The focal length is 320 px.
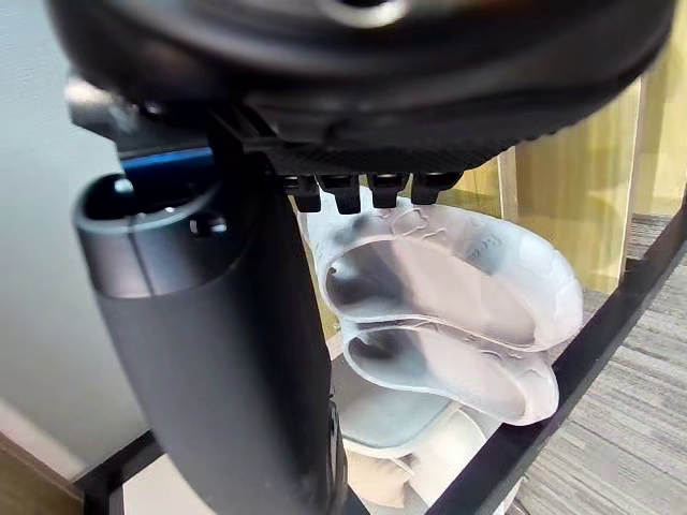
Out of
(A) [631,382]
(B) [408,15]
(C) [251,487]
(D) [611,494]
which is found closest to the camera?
(B) [408,15]

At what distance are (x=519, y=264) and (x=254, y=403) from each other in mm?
107

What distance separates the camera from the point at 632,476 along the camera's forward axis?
0.805 meters

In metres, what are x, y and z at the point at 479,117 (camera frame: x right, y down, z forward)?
(0.020, -0.023, 0.051)

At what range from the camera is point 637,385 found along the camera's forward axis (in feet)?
2.302

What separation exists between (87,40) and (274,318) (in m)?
0.047

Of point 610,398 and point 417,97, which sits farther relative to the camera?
point 610,398

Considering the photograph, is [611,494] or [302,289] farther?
[611,494]

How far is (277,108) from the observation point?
0.049 metres

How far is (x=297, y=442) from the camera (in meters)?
0.070

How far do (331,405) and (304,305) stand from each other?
0.031 metres

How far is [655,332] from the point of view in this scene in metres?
0.626

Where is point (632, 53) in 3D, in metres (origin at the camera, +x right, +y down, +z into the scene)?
(0.040, -0.030, 0.045)

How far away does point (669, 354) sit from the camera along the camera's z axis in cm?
62.3

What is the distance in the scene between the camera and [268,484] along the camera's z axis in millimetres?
68

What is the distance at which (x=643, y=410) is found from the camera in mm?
714

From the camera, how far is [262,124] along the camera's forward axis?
0.169 ft

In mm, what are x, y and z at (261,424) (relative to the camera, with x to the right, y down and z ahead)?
(-17, 31, 63)

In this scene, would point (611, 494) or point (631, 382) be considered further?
point (611, 494)

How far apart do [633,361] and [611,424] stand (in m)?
0.227

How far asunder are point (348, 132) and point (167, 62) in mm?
26

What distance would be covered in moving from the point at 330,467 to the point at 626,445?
106.3 centimetres

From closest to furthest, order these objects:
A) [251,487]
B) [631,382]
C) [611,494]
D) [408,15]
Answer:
[408,15] → [251,487] → [631,382] → [611,494]
